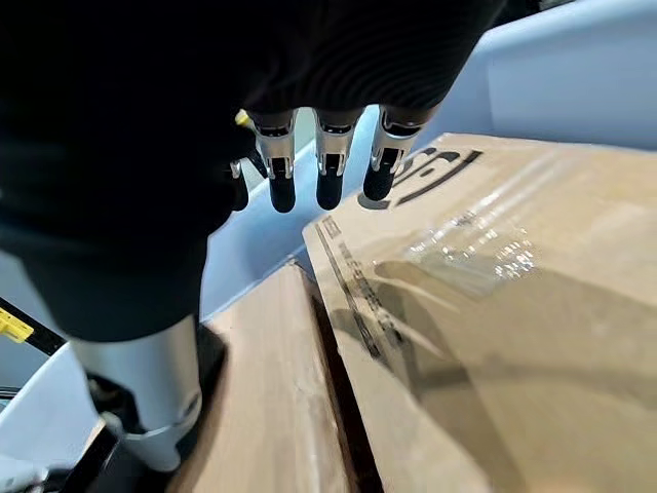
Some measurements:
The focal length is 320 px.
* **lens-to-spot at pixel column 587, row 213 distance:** 5.3 inches
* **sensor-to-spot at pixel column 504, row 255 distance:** 5.7 inches
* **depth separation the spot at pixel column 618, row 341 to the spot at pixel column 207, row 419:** 3.2 inches
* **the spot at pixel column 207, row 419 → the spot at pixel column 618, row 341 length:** 7.0 inches
